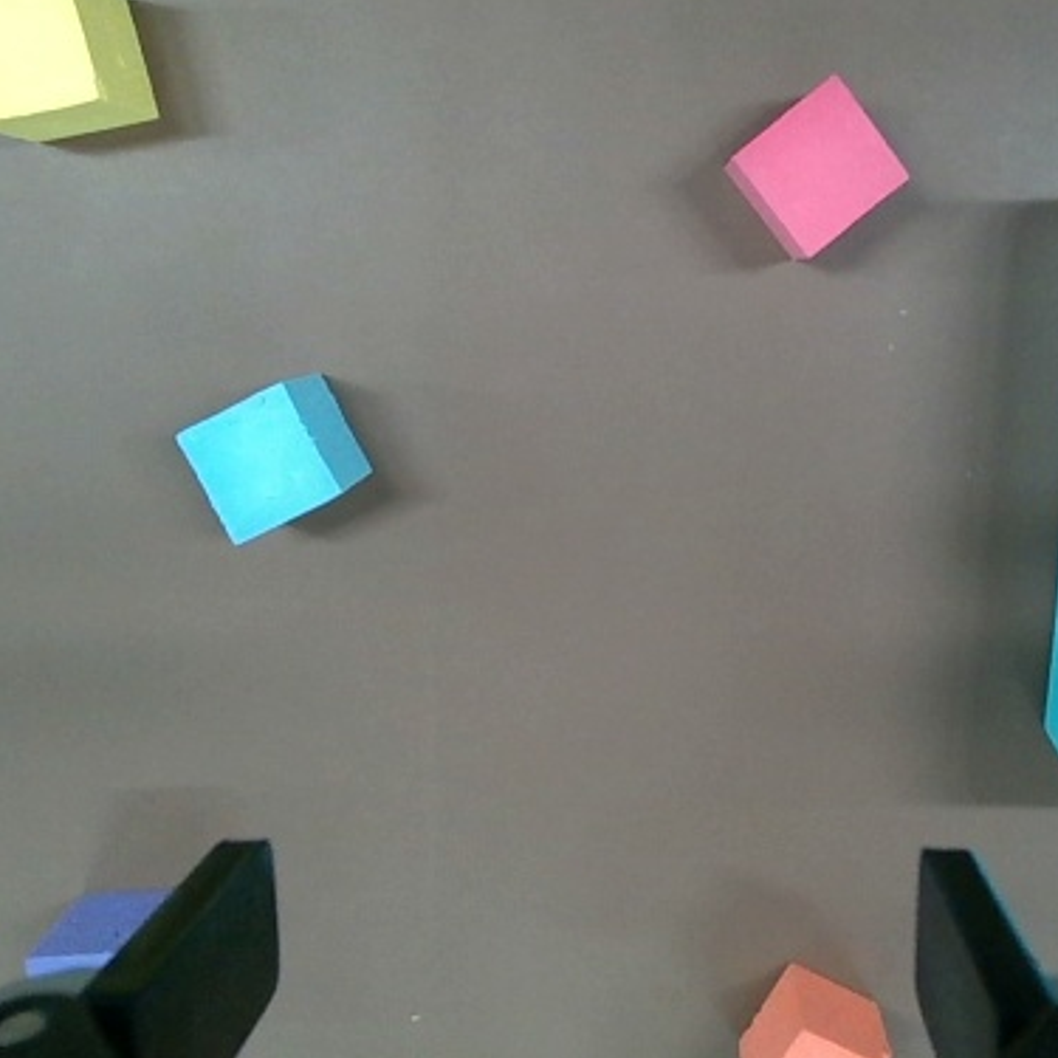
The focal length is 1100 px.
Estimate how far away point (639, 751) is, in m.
0.613
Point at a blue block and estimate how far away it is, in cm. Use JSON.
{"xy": [280, 455], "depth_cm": 52.2}
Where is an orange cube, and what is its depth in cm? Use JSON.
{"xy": [813, 1048], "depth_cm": 58.0}
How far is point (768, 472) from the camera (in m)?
0.586
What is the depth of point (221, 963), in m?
0.133
